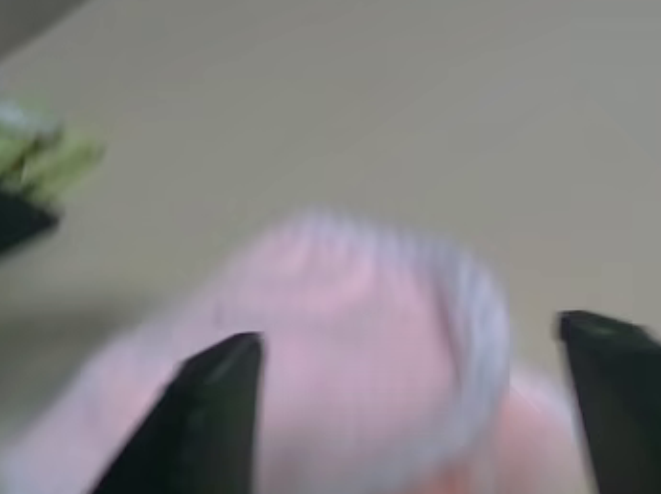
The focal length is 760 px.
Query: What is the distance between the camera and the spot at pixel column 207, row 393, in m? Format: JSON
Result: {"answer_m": 0.105}
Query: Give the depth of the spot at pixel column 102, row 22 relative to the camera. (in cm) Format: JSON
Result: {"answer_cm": 58.0}
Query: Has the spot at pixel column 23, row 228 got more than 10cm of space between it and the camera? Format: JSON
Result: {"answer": true}
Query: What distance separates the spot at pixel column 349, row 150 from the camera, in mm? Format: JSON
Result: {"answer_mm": 372}
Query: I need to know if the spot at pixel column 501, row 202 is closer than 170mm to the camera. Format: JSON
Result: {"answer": false}
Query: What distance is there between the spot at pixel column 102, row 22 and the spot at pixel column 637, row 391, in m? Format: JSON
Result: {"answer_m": 0.558}
